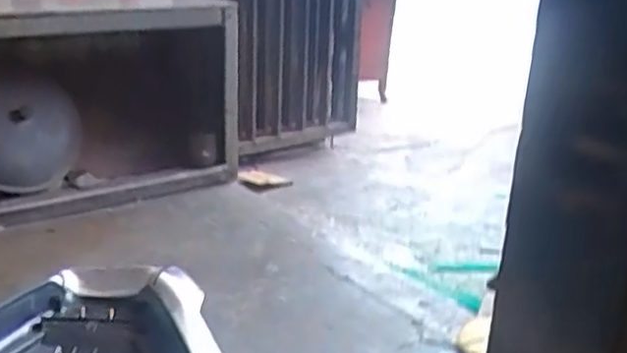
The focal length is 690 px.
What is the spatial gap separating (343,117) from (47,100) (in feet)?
3.464

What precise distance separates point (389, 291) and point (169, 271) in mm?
379

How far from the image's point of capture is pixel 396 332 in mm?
1014

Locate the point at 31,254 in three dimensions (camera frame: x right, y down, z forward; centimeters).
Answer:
(-49.7, 13.7, 119.7)

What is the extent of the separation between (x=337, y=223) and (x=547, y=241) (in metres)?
1.472

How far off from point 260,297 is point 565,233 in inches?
34.47

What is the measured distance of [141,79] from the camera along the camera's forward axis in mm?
1465

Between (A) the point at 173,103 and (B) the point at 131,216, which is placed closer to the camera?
(B) the point at 131,216

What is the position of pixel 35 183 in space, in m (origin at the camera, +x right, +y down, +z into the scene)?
(-0.534, 0.013, 1.300)

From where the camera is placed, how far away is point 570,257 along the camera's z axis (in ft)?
0.808

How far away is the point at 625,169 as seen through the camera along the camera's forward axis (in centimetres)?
22.6

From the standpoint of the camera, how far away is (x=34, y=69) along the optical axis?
1.327 meters

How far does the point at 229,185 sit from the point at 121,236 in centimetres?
29.8

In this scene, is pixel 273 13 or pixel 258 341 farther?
pixel 273 13

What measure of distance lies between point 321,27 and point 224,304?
3.191ft

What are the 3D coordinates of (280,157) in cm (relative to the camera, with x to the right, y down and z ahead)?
(-10.3, -5.8, 214.9)

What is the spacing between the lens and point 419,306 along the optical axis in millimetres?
1094

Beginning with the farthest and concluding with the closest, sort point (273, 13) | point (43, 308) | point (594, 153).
point (273, 13), point (43, 308), point (594, 153)

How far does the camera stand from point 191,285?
36.46 inches

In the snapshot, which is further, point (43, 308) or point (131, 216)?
point (131, 216)

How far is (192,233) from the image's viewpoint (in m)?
1.305

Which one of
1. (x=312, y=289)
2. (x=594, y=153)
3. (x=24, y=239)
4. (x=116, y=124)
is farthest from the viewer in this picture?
(x=116, y=124)

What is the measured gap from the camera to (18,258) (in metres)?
1.183
